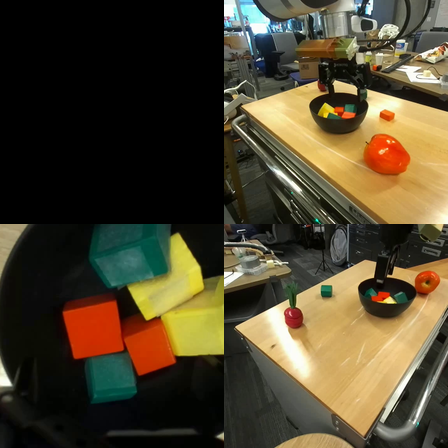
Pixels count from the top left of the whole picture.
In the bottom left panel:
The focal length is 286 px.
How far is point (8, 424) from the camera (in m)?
0.110
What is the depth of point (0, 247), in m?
0.204
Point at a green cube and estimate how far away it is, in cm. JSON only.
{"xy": [112, 378], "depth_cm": 20.7}
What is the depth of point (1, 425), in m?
0.112
